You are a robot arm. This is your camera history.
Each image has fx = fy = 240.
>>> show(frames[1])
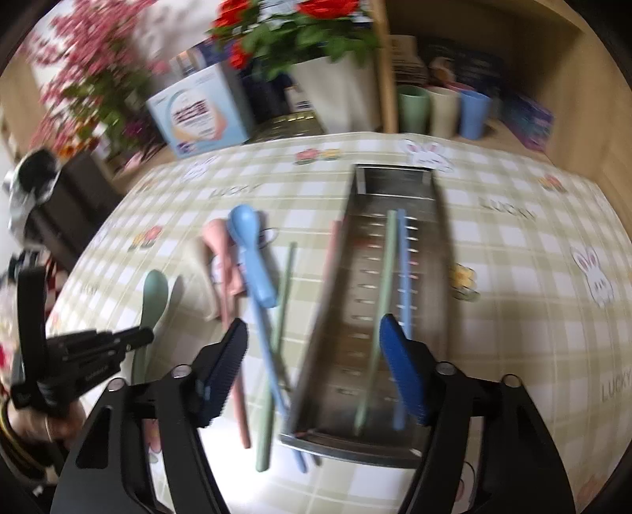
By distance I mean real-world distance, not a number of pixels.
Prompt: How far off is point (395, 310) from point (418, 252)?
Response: It's about 69 mm.

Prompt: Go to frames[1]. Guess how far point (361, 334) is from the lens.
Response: The depth is 191 mm.

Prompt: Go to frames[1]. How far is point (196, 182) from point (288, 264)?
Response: Looks like 314 mm.

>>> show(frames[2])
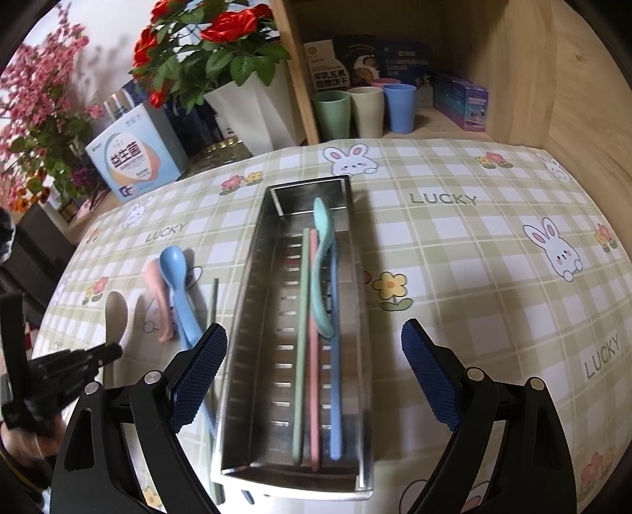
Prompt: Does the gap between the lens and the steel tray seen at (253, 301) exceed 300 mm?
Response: No

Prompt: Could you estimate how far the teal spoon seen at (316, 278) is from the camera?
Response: Estimated at 203 mm.

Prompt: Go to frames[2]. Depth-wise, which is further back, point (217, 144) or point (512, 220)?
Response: Farther: point (217, 144)

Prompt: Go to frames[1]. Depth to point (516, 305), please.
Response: Its depth is about 166 mm.

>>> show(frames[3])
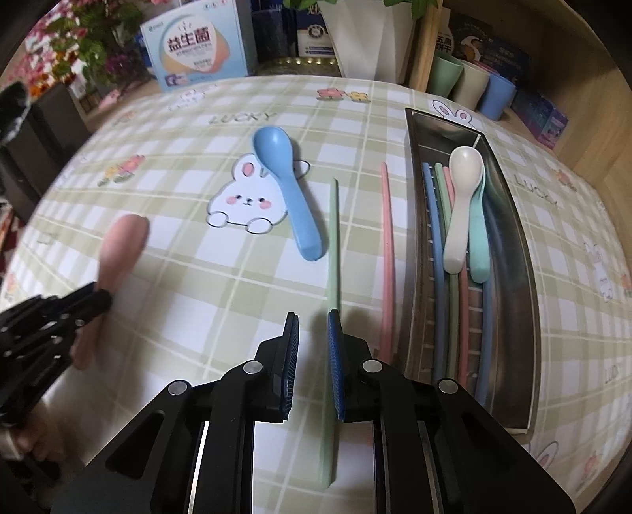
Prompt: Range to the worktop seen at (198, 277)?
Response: 162 mm, roughly.

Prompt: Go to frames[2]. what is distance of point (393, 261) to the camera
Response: Roughly 223 mm from the viewpoint.

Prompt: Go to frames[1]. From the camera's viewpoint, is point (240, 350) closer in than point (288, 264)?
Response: Yes

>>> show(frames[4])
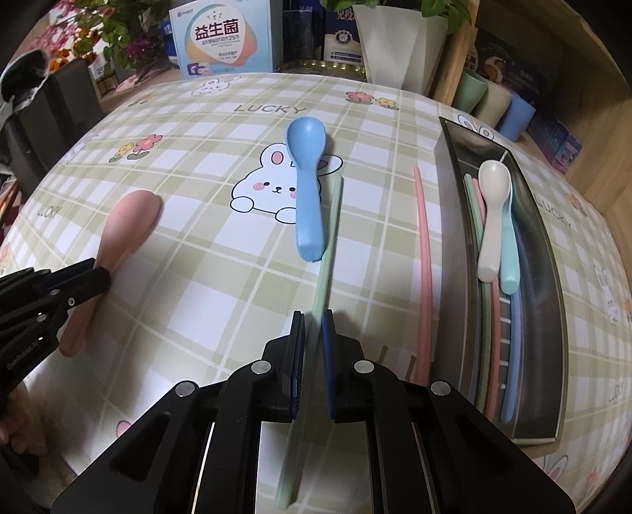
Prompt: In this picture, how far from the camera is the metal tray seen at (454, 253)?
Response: That's 127 mm.

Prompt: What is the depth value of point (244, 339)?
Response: Approximately 123 mm.

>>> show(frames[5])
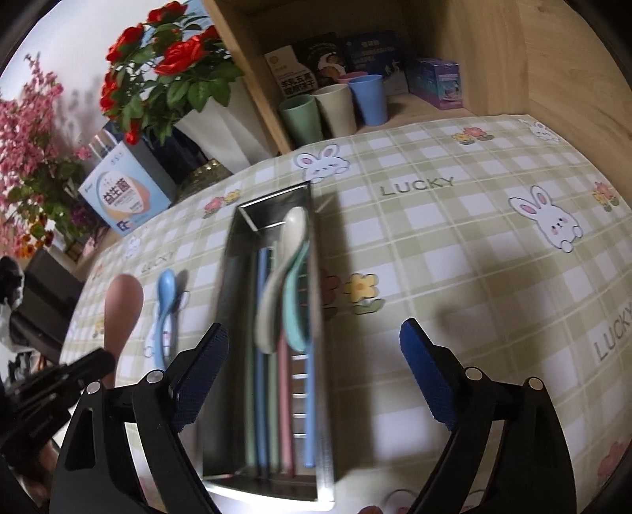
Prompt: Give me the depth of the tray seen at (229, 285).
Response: About 219 mm.

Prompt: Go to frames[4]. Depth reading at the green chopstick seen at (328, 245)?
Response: It's roughly 155 mm from the lens.

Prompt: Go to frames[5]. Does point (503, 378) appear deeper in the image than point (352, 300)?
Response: No

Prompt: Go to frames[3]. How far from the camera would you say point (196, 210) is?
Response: The camera is 193 mm from point (196, 210).

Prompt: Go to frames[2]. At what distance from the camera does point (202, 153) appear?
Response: The depth is 601 mm.

